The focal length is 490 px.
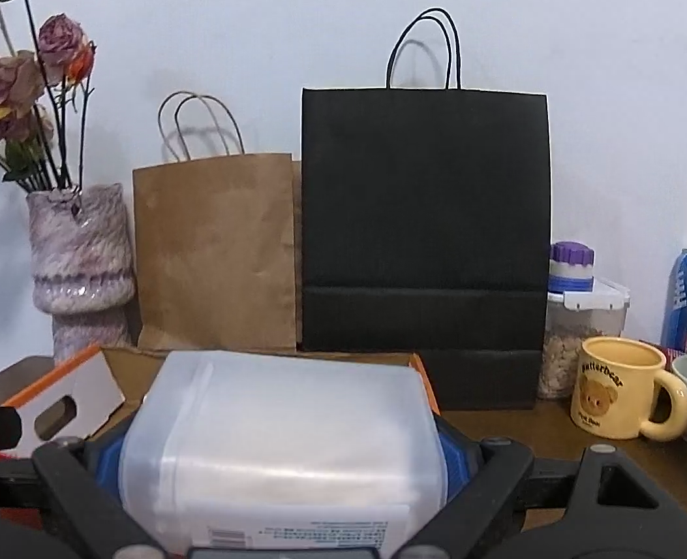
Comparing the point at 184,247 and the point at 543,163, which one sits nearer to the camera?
the point at 543,163

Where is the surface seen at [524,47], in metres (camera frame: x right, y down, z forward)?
(0.234, -0.289, 0.529)

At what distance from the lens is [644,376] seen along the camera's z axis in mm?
388

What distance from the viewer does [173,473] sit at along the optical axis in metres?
0.080

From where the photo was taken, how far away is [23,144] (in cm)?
43.2

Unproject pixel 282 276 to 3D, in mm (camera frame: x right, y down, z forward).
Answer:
(-66, -3, 529)

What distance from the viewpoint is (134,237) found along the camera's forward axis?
0.566 metres

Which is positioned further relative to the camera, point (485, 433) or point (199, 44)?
point (199, 44)

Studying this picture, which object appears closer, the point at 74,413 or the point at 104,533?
the point at 104,533

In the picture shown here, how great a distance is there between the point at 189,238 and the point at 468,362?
1.105 ft

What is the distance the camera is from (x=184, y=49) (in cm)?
55.1

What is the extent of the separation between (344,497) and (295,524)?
0.034 ft

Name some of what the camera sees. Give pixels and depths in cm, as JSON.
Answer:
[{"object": "yellow bear mug", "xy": [622, 395], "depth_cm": 39.6}, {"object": "translucent white plastic container", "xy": [283, 437], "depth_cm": 9.1}, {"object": "box", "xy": [74, 398], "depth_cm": 39.0}]

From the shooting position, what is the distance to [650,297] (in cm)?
58.1

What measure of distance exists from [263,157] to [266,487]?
18.88 inches

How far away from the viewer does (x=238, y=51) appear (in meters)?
0.549

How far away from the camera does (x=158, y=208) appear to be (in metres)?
0.547

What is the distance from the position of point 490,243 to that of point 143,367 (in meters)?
0.373
